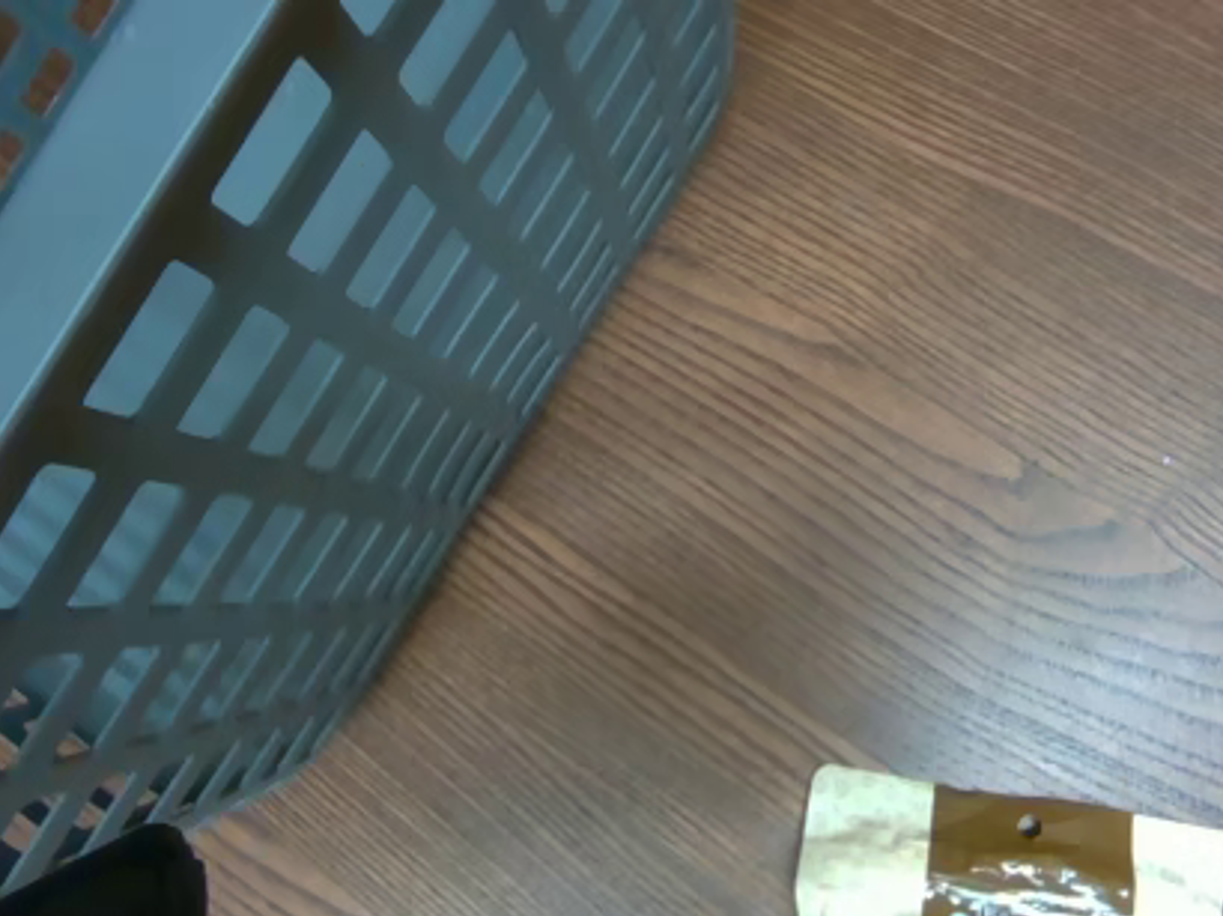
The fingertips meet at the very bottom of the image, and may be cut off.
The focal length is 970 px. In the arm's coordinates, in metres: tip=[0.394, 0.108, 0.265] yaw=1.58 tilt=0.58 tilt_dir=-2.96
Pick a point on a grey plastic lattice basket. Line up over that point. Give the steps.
Grey plastic lattice basket: at (204, 243)
Going straight down, the gripper lands at: (779, 709)
Gap right in the picture ≈ -0.077 m
Gap up in the picture ≈ 0.082 m
Picture right, in the arm's axes = (cos(yaw), sin(yaw)) = (cos(1.58), sin(1.58)) = (-0.009, 1.000)
Picture up, in the arm's axes = (-sin(yaw), cos(yaw)) = (-1.000, -0.009)
Move = gap right × picture right + gap up × picture up = -0.077 × (-0.009, 1.000) + 0.082 × (-1.000, -0.009) = (-0.081, -0.078) m
Goal = tip + move = (0.394, 0.108) + (-0.081, -0.078) = (0.313, 0.030) m
Distance to move = √((-0.081)² + (-0.078)²) = 0.112 m
Lined up before moving (within 0.02 m)? 0.112 ≥ 0.02, so no
